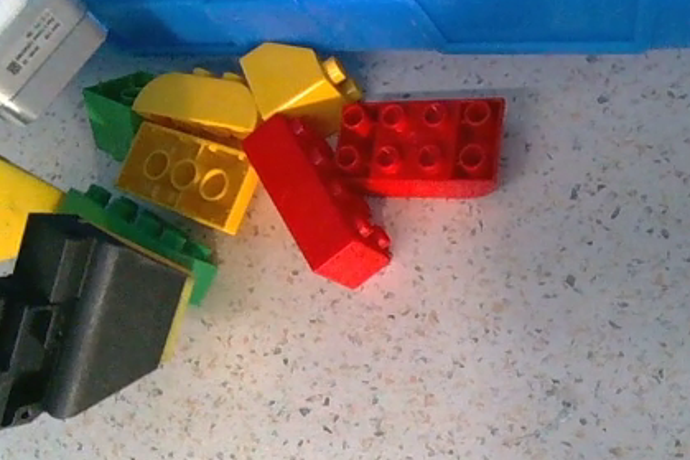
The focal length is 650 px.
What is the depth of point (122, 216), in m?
0.257
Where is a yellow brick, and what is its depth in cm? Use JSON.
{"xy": [198, 177], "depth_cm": 25.8}
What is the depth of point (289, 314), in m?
0.256
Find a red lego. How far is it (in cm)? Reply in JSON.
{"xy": [425, 147], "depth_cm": 22.7}
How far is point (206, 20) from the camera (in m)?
0.244
